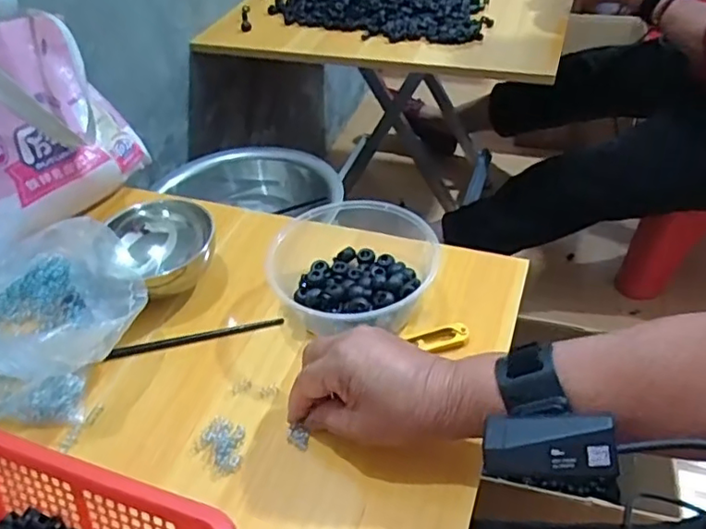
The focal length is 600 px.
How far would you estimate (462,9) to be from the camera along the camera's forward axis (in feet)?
3.202

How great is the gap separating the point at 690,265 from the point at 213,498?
1028 millimetres

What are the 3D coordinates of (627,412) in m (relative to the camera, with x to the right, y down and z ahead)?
(0.155, 0.084, 0.339)

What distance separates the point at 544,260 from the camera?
1295 mm

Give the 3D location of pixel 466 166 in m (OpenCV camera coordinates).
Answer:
(0.285, -0.248, 1.515)

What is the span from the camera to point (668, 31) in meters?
0.865

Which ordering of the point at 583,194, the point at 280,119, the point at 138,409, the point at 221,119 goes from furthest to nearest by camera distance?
the point at 280,119 > the point at 221,119 > the point at 583,194 > the point at 138,409

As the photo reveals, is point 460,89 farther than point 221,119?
Yes

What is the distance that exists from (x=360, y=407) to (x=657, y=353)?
17.7 centimetres

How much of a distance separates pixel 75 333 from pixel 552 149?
133.4 centimetres

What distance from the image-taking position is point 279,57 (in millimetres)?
932

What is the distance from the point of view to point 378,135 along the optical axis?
1.624 m

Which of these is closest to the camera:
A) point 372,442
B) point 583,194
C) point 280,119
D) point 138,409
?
point 372,442

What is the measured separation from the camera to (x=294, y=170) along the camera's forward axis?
0.922 m

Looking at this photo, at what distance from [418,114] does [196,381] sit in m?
1.151

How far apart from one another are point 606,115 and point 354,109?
68.3 centimetres

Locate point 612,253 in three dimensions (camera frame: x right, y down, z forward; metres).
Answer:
(0.549, -0.023, 1.273)

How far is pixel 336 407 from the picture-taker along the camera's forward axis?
0.410 meters

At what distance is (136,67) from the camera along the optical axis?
86.8cm

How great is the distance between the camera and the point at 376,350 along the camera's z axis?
1.309ft

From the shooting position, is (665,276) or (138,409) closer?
(138,409)

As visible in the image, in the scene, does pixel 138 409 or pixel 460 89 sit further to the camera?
pixel 460 89

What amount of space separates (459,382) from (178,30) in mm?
795
